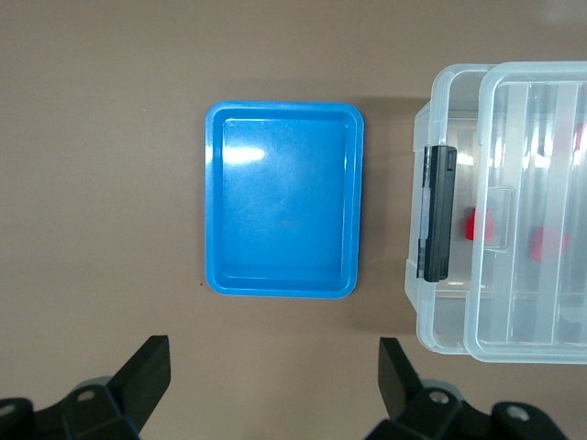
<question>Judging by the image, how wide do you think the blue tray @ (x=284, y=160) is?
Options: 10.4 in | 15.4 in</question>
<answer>10.4 in</answer>
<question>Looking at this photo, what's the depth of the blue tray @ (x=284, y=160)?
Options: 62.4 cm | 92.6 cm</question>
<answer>62.4 cm</answer>
